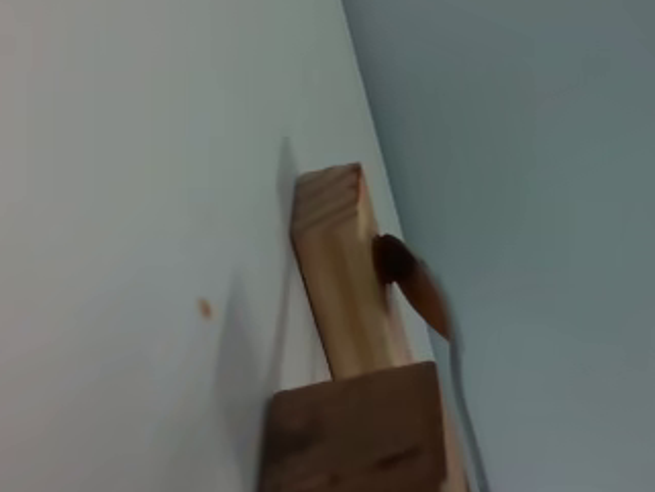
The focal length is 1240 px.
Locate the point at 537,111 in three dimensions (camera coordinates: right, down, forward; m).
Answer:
(0.085, -0.054, 0.495)

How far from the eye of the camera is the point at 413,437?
19.2 centimetres

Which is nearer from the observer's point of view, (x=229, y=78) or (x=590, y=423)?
(x=229, y=78)

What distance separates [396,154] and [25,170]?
0.38m

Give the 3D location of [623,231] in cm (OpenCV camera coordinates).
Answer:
(12.4, -0.6, 51.7)

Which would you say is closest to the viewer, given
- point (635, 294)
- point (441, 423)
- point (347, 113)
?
point (441, 423)

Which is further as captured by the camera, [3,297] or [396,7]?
[396,7]

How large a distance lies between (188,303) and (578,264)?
0.37 metres

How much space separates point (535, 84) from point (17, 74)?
14.83 inches

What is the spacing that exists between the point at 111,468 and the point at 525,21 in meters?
0.37

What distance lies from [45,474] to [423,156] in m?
0.40

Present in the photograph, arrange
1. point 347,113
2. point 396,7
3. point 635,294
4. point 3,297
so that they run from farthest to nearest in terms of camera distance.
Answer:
1. point 635,294
2. point 396,7
3. point 347,113
4. point 3,297

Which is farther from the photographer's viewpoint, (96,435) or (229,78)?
(229,78)

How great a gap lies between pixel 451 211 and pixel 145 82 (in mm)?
346

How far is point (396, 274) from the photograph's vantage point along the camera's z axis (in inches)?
10.60

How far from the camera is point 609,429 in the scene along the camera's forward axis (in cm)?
56.2

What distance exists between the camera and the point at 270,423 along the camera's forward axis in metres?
0.21

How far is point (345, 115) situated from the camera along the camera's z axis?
41.3 cm

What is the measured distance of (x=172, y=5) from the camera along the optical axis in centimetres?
20.7

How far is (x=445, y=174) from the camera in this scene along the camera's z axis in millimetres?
511

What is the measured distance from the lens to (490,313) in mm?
540

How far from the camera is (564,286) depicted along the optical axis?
20.90 inches

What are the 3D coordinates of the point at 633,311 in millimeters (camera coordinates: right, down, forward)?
(132, 28, 534)
